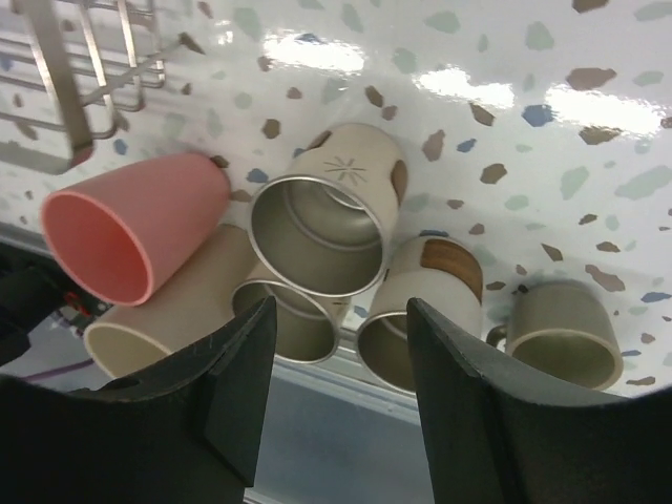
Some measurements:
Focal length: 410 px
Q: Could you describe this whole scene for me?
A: A black two-fingered gripper reaches in over a shiny white surface speckled with brown, green and blue chips. A group of cups, mostly beige with one pink, lies ahead of it with their openings facing the camera. Part of a metal wire rack shows in the upper left corner.
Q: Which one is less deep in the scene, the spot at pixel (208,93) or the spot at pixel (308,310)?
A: spot at pixel (208,93)
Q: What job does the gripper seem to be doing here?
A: It seems to be reaching for one of the cups, perhaps to pick it up or move it.
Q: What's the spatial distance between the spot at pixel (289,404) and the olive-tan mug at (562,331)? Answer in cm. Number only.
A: 35.3
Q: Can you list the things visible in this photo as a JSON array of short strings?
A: ["pink cup", "several beige cups or mugs", "metal wire rack", "speckled terrazzo-style surface", "black gripper fingers"]
